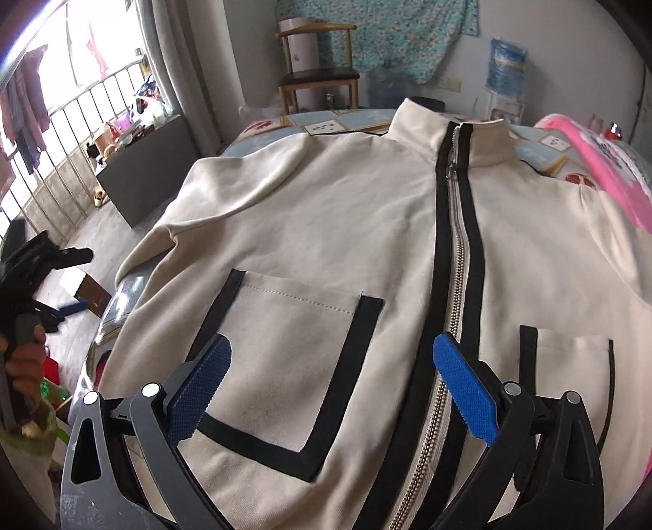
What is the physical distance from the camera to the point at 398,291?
17.0 cm

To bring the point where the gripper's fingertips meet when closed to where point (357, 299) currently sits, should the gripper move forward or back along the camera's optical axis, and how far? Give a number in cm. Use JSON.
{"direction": "forward", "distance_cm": 3.9}

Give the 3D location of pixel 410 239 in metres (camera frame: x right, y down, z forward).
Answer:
(0.064, -0.023, 0.198)

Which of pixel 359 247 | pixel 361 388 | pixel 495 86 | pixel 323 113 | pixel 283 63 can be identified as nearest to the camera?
pixel 361 388

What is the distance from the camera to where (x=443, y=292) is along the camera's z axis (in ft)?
0.538

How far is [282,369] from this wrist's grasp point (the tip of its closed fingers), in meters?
0.043

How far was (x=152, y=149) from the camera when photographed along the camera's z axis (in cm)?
91.0

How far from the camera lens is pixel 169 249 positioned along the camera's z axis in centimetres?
21.4

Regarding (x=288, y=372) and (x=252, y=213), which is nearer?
(x=288, y=372)

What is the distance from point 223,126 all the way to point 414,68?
4.358 ft

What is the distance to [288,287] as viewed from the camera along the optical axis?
179mm

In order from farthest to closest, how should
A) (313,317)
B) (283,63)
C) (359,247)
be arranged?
(283,63) → (359,247) → (313,317)

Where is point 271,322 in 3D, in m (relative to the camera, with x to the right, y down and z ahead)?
(-0.042, 0.037, 0.163)

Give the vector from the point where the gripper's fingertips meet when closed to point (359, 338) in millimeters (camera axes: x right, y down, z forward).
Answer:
(15, 8, 23)

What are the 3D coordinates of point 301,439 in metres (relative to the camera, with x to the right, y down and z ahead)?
(-0.018, 0.096, 0.115)

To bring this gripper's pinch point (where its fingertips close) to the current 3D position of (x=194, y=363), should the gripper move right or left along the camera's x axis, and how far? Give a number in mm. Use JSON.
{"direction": "left", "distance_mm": 54}

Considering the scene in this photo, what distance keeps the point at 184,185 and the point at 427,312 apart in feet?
1.125

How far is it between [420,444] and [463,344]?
2.72 inches

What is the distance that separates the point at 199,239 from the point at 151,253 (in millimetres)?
64

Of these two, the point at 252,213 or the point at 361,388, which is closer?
the point at 361,388

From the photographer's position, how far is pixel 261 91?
125.1 centimetres

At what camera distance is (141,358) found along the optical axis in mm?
141

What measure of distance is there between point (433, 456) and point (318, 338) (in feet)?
0.330

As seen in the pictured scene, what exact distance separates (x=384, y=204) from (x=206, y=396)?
0.209 m

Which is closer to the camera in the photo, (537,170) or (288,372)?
(288,372)

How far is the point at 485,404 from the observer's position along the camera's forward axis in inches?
2.35

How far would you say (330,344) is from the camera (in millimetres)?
151
